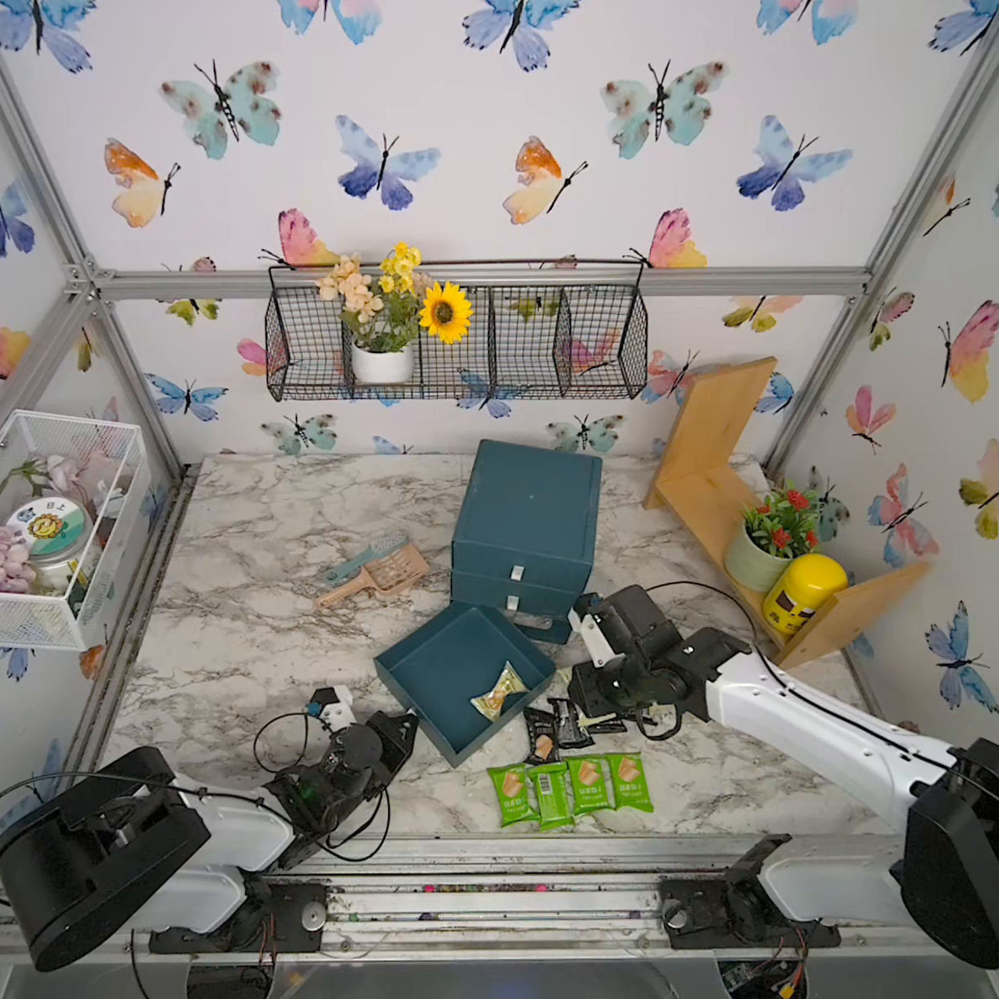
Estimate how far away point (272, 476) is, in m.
1.210
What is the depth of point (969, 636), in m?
0.806
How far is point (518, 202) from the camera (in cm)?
89.0
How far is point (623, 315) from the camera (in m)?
0.970
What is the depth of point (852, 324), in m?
0.994
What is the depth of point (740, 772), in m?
0.867
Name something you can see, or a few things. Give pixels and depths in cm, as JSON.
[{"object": "teal bottom drawer", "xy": [441, 672], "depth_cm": 95.0}, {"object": "yellow canister", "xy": [806, 585], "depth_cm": 84.3}, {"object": "white flower pot with sunflower", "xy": [386, 310], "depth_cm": 87.8}, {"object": "teal drawer cabinet", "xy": [524, 534], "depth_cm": 83.9}, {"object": "round green tin", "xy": [55, 530], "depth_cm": 66.5}, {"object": "small wooden dustpan brush", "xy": [391, 566], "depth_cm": 108.2}]
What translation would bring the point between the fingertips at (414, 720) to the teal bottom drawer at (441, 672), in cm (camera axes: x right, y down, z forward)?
3.8, -5.3, 6.7
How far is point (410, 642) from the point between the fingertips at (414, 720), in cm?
11.2
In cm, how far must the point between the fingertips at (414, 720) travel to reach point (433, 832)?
14.4
